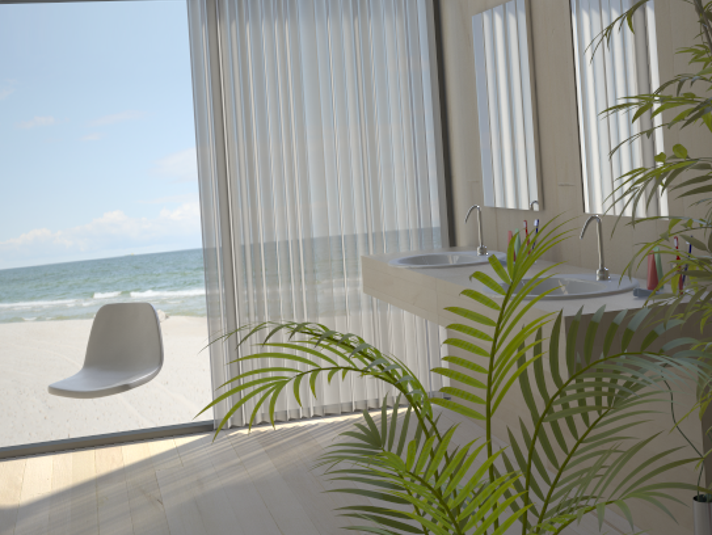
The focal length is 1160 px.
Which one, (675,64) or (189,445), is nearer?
(675,64)

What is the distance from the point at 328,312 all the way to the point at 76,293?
414 inches

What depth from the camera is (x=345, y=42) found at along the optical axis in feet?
18.2

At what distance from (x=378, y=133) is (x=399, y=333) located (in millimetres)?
976

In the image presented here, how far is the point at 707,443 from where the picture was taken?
332 cm

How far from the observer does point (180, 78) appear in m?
15.5

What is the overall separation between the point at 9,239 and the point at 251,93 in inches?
417

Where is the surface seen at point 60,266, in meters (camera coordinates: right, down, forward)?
(-3.81, -0.03, 15.43)

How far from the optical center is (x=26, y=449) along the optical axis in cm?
544

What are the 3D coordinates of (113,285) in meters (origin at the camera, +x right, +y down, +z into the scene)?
(-3.17, 0.21, 15.58)

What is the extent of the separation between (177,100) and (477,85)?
10.8 meters

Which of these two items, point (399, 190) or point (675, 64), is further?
point (399, 190)

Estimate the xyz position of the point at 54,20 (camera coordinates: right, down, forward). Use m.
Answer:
(-3.93, -3.22, 15.14)

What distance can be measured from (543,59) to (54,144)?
11.8 m

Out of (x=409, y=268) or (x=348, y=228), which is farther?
(x=348, y=228)

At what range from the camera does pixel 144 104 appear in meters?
15.4

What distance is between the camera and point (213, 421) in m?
5.67

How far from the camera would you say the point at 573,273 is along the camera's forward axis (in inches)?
164

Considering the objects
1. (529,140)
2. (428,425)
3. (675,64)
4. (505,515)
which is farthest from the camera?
(428,425)

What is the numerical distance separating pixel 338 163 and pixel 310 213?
0.29 m

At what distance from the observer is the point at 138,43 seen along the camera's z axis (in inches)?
604

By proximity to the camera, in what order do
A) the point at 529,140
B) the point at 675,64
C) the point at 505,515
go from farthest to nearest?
1. the point at 529,140
2. the point at 505,515
3. the point at 675,64

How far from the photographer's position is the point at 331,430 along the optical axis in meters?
5.45
